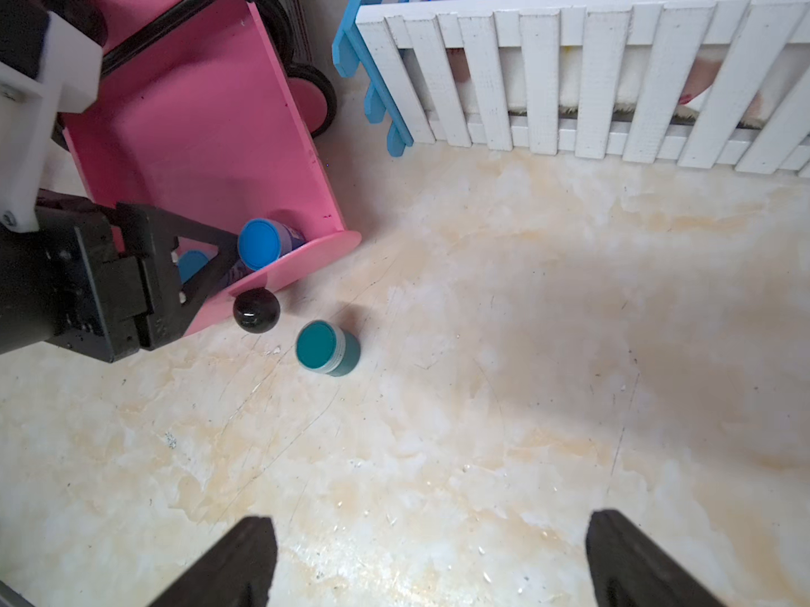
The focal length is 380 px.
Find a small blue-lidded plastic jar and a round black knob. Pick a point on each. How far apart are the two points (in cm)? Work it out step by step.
Small blue-lidded plastic jar: at (327, 347), depth ≈ 25.3 cm
Round black knob: at (256, 308), depth ≈ 26.0 cm
Difference in the image plane ≈ 5.7 cm
Depth difference = 26.0 − 25.3 = 0.7 cm
Straight-line distance = √(difference in the image plane² + depth difference²) = √(5.7² + 0.7²) = 5.7 cm
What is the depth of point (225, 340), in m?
0.323
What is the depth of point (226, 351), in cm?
32.0
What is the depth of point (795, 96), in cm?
17.6
